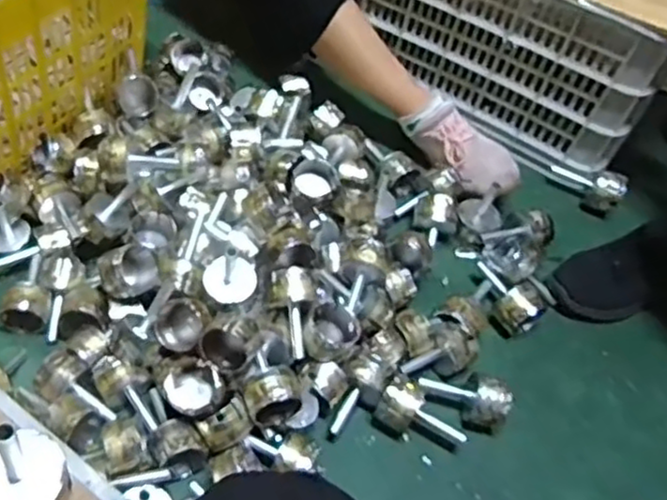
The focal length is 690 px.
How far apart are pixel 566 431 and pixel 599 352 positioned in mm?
141

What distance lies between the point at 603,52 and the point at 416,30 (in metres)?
0.291

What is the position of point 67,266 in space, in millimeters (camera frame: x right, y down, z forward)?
(-355, 22, 870)

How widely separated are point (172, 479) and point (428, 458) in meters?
0.315

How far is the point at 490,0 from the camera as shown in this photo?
110.9 cm

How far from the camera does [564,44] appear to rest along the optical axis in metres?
1.098

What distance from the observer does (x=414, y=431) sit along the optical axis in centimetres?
88.8

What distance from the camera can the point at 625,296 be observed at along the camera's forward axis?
1.050 metres

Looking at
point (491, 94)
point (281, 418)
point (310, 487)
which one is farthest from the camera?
point (491, 94)

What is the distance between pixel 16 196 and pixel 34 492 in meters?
0.566

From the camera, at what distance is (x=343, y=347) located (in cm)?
86.6

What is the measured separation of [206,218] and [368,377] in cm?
28.5

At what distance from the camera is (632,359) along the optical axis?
3.359 feet

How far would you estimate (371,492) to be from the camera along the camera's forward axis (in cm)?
85.2

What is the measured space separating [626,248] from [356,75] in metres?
0.459

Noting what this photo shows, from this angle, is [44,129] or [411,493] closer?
[411,493]

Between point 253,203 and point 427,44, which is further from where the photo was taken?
point 427,44

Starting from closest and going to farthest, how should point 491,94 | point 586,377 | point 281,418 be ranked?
1. point 281,418
2. point 586,377
3. point 491,94

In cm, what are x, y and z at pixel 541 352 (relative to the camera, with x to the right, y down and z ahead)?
(27.2, 13.9, 100.1)

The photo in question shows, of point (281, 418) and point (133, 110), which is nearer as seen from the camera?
point (281, 418)

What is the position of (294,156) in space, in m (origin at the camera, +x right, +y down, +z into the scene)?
(-0.062, -0.136, 1.004)

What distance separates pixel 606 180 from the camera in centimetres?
116.9

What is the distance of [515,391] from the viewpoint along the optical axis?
957mm
